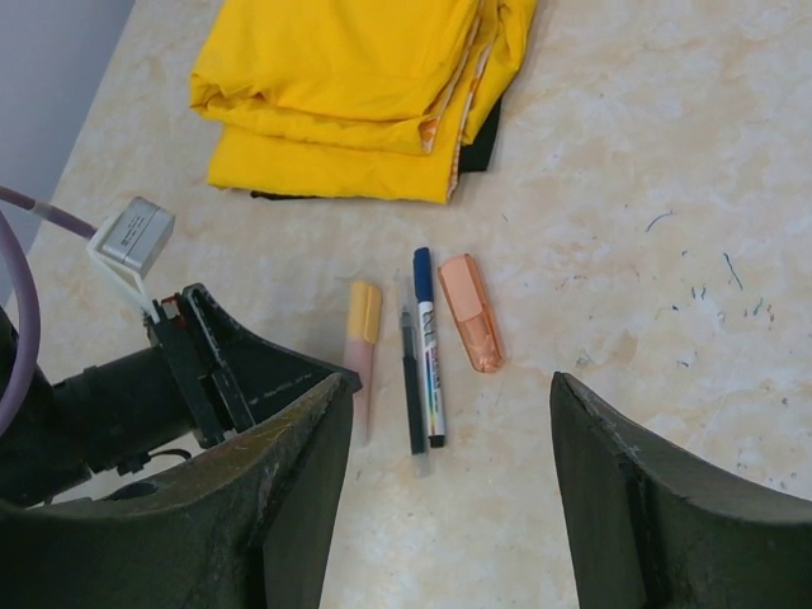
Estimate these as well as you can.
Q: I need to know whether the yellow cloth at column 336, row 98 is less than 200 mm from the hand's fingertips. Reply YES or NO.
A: NO
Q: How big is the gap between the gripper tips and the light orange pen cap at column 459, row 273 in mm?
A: 230 mm
